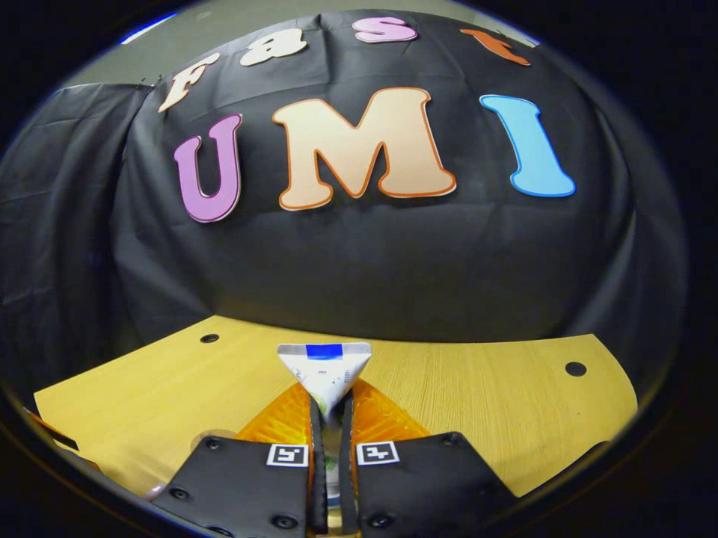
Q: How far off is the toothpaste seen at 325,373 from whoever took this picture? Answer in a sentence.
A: The toothpaste seen at 325,373 lies at roughly 11.1 cm from the camera.
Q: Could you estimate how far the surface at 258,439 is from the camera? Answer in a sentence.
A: The distance between the camera and the surface at 258,439 comes out to 6.6 cm.
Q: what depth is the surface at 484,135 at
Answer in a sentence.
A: In camera coordinates, the surface at 484,135 has a depth of 38.7 cm.
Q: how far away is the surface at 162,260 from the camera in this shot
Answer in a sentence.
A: The surface at 162,260 has a depth from the camera of 60.2 cm.
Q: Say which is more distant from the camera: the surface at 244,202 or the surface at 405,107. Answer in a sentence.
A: As for the surface at 244,202 and the surface at 405,107, the farther away is the surface at 244,202.
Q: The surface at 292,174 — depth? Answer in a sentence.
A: Seen from the camera, the surface at 292,174 lies at a depth of 48.6 cm.
